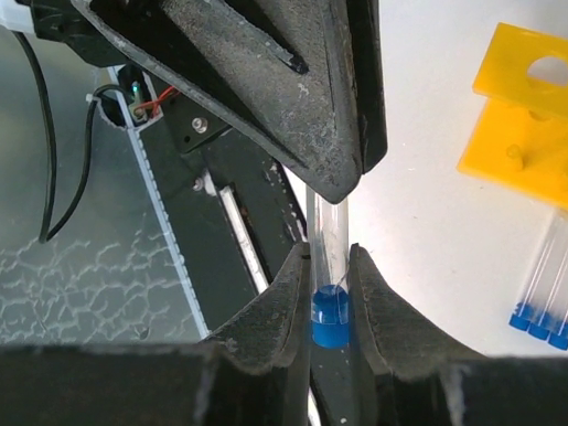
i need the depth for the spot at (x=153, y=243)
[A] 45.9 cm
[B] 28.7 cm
[A] 45.9 cm
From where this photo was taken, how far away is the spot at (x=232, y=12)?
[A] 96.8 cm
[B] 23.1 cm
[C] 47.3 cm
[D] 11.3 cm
[D] 11.3 cm
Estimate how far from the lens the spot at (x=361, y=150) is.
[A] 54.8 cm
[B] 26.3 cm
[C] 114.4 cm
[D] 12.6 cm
[D] 12.6 cm
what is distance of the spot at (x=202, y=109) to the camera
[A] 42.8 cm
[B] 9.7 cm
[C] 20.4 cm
[A] 42.8 cm
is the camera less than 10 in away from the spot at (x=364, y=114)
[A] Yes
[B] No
[A] Yes
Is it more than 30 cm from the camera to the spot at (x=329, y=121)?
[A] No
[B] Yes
[A] No
